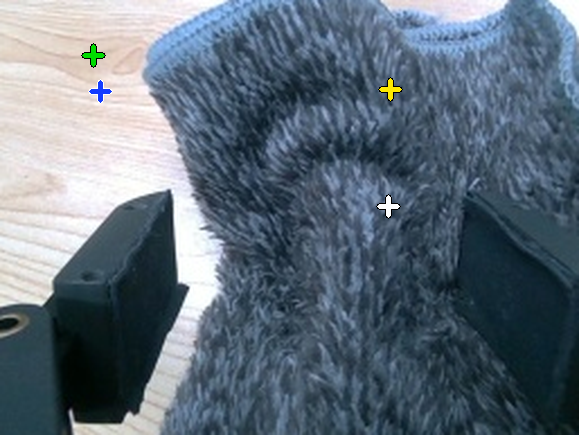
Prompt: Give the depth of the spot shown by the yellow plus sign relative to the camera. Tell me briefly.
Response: 0.109 m.

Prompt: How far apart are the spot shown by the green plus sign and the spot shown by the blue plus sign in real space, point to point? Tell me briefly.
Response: Close to 0.023 m.

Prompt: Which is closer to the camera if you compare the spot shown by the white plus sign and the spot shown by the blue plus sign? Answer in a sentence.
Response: The spot shown by the white plus sign is closest.

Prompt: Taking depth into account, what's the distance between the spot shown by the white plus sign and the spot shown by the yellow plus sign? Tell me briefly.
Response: roughly 0.028 m

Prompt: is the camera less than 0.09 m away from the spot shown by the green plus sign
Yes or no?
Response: no

